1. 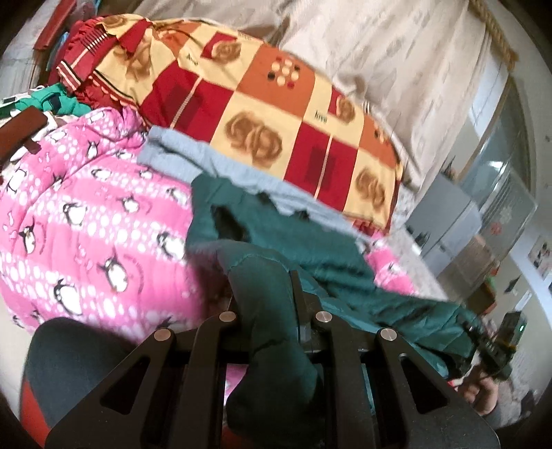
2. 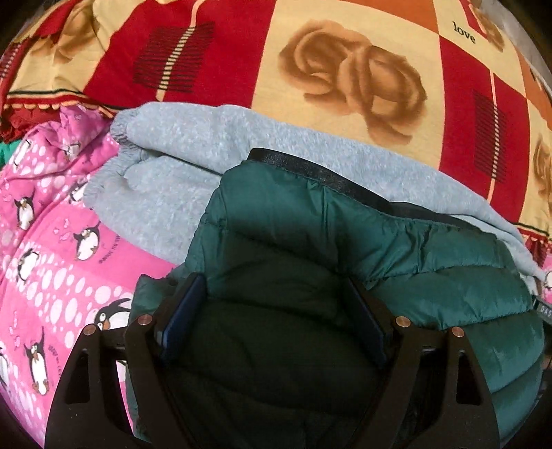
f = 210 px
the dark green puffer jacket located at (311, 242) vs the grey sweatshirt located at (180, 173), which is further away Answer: grey sweatshirt
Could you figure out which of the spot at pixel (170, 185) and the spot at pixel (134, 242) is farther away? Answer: spot at pixel (170, 185)
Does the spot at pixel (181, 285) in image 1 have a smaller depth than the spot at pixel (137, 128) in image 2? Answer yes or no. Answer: No.
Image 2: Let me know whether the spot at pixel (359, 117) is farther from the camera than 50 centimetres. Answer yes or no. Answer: No.
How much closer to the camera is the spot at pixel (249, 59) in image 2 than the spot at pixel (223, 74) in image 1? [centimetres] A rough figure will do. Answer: 34
